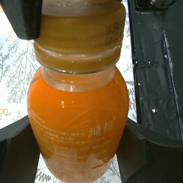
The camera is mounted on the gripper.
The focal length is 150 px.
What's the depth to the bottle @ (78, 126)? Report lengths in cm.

7.0 cm

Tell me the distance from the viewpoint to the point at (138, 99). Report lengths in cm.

27.4 cm

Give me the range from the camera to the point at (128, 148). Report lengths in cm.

9.6 cm

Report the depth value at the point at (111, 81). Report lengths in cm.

7.6 cm

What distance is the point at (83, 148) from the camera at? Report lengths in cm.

7.8 cm

